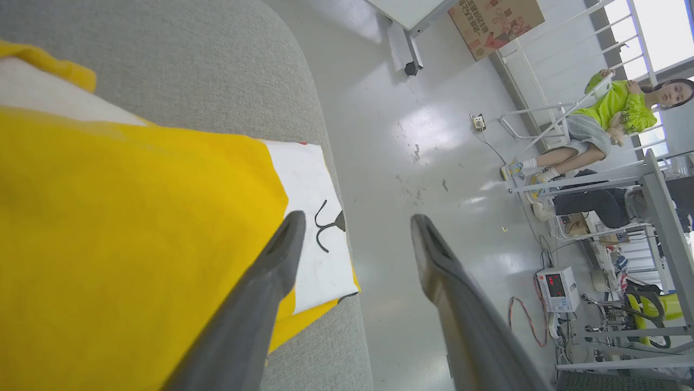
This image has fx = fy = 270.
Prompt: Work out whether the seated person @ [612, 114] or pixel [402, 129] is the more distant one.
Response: Farther: the seated person @ [612, 114]

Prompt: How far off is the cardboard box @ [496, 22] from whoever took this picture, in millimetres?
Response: Roughly 1945mm.

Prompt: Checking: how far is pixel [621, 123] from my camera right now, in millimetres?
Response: Estimated at 1842mm.

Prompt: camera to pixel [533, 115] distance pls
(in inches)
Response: 111in.

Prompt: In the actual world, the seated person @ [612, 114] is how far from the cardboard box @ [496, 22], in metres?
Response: Roughly 1.09m.

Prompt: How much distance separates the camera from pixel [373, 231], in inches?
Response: About 34in.

